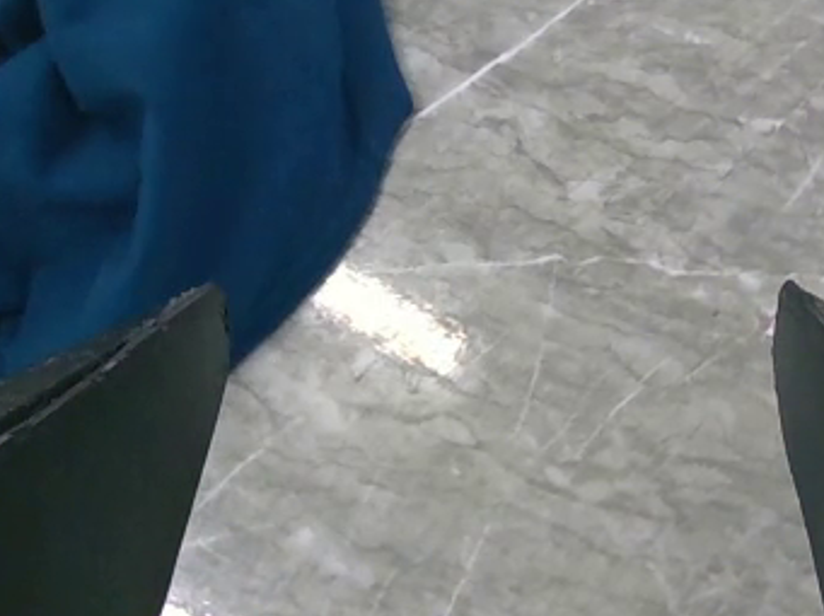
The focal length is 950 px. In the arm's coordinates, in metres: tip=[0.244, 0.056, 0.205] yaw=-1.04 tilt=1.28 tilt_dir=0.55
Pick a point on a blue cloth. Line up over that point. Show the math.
Blue cloth: at (126, 95)
Where the gripper would land: (552, 472)
Gap right in the picture: about -0.131 m
Gap up in the picture: about 0.106 m
Picture right, in the arm's axes = (cos(yaw), sin(yaw)) = (cos(-1.04), sin(-1.04)) = (0.506, -0.862)
Picture up, in the arm's axes = (-sin(yaw), cos(yaw)) = (0.862, 0.506)
Move = gap right * picture right + gap up * picture up = -0.131 * (0.506, -0.862) + 0.106 * (0.862, 0.506) = (0.025, 0.167) m
New position = tip + move = (0.244, 0.056) + (0.025, 0.167) = (0.269, 0.223) m
Length of the move = sqrt(0.025^2 + 0.167^2) = 0.169 m
Lined up already (within 0.02 m)? 0.169 >= 0.02, so no
